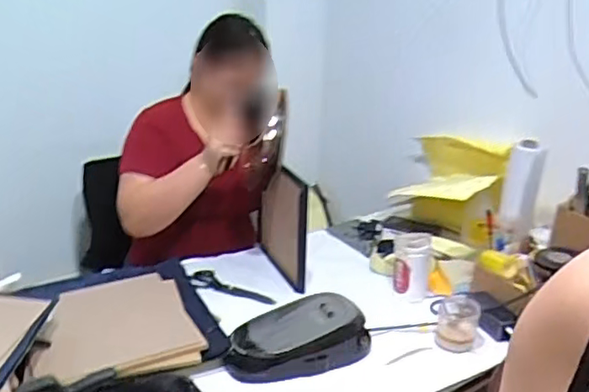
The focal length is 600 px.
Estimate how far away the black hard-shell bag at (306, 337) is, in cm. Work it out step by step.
Opposite edges: (223, 363), (365, 320)
True size ≈ 30.3 cm
Size in the image = √((365 - 223)² + (363 - 320)²) = 148 px
Distance from the camera = focal length · true size / size in the image = 600 · 30.3 / 148 = 122.8 cm
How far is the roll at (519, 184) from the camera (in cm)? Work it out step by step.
Opposite edges: (531, 139), (513, 227)
True size ≈ 22.1 cm
Size in the image = √((531 - 513)² + (227 - 139)²) = 90 px
Distance from the camera = focal length · true size / size in the image = 600 · 22.1 / 90 = 147.3 cm
